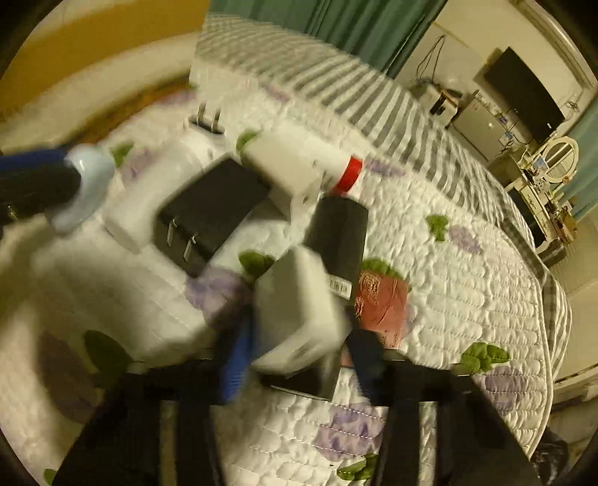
Which object, the surface at (387, 199) or the surface at (378, 366), has more distance to the camera? Use a full sentence.
Answer:
Of the surface at (387, 199) and the surface at (378, 366), the more distant from the viewpoint is the surface at (387, 199).
Is the surface at (421, 315) at less than 80 mm from the camera?
Answer:
No
how far past the surface at (366, 356) is the surface at (450, 183), depth-wise
Measure in mm. Use a full sentence.
Answer:
The front-to-back separation from the surface at (366, 356) back to the surface at (450, 183) is 153 mm.
distance camera the surface at (428, 142)
Measure in mm. Use a full sentence.
Answer:
Along the camera's viewing axis, the surface at (428, 142) is 258 mm out.
Tell me the distance from the viewpoint to the surface at (187, 334). Measure in mm. Use a full sentence.
Answer:
In this image, the depth of the surface at (187, 334) is roughly 105 mm.
Give the 3D distance separating the surface at (187, 334) and the surface at (366, 356). Measure in mm. Use a full sentence.
Answer:
The surface at (366, 356) lies at a distance from the surface at (187, 334) of about 88 mm.
